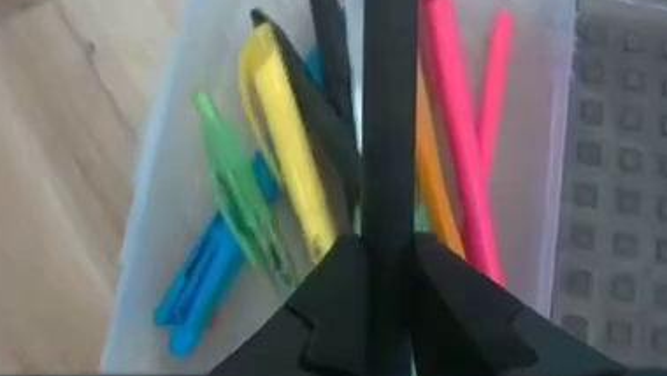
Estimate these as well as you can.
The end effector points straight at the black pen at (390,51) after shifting zero centimetres right and four centimetres up.
